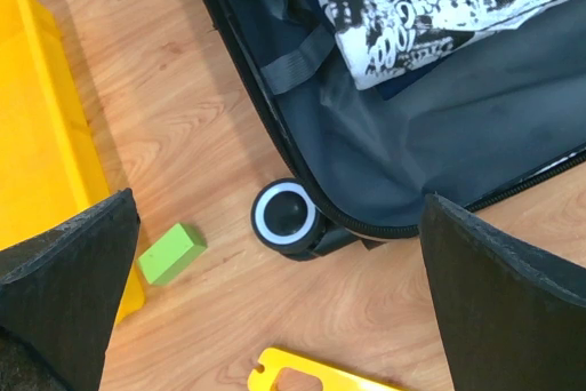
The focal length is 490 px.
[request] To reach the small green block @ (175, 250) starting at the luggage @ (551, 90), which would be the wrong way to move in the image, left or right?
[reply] Right
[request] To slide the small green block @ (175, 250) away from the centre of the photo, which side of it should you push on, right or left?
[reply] Right
